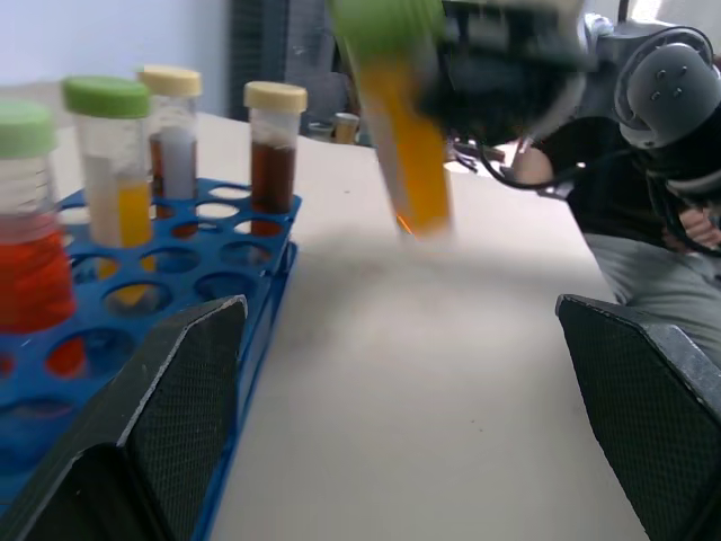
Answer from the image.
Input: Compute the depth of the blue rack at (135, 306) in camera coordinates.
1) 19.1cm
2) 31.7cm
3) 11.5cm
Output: 1) 19.1cm
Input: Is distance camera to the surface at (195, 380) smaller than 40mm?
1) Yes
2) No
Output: 2) No
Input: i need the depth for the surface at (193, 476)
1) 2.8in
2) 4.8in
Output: 1) 2.8in
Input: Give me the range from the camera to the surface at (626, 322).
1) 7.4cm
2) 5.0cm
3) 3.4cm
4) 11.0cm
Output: 1) 7.4cm
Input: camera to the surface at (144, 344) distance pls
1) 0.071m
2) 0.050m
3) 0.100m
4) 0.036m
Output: 1) 0.071m
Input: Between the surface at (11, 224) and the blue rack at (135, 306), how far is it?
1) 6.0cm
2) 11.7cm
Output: 1) 6.0cm
